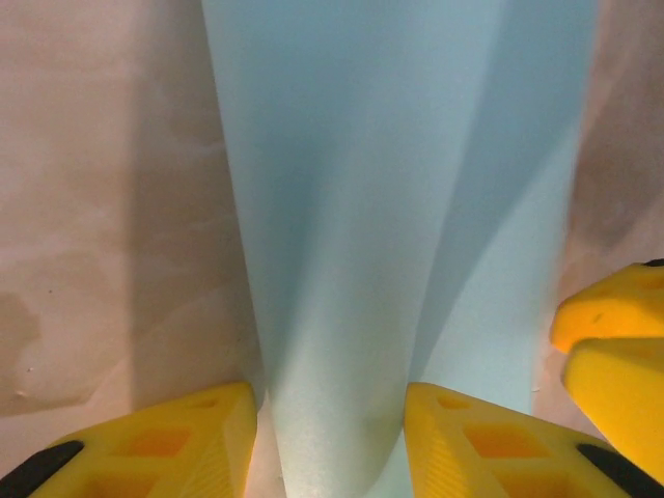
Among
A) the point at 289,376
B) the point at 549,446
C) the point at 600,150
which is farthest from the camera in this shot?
the point at 600,150

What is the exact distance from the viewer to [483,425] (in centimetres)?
7.2

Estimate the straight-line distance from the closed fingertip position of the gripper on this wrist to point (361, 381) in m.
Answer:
0.016

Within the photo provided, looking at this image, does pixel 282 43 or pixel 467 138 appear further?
pixel 467 138

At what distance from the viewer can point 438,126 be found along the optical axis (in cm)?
10.3

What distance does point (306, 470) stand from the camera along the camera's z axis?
0.104 m

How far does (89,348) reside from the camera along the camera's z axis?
75 millimetres

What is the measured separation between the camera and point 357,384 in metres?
0.106

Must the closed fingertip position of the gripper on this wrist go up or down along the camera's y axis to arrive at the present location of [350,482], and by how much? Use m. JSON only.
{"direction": "down", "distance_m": 0.029}

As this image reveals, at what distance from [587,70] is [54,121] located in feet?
0.480

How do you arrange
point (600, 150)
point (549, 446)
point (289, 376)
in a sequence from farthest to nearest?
point (600, 150) > point (289, 376) > point (549, 446)

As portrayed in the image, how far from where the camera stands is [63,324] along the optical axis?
73 mm

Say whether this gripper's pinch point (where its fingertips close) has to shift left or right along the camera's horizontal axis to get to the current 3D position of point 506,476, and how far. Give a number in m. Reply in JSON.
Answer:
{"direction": "right", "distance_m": 0.026}

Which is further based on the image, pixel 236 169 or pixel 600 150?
pixel 600 150

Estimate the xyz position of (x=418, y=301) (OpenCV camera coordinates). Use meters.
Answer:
(0.026, 0.013, 0.112)

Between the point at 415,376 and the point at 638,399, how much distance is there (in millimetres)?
51

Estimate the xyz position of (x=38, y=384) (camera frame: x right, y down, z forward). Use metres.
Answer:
(-0.052, 0.024, 0.073)

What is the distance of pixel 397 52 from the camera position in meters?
0.093

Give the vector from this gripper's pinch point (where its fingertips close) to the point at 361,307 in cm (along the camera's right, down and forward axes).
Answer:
(0.8, -2.0, 0.9)

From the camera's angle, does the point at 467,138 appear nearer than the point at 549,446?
No

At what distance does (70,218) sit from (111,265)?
1.1 cm

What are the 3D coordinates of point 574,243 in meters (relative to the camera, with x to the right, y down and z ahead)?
(0.088, -0.003, 0.143)

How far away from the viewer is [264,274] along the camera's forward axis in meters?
0.089

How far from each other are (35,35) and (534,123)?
0.400 ft

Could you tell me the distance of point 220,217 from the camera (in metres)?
0.082

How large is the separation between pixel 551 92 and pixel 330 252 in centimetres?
8.6
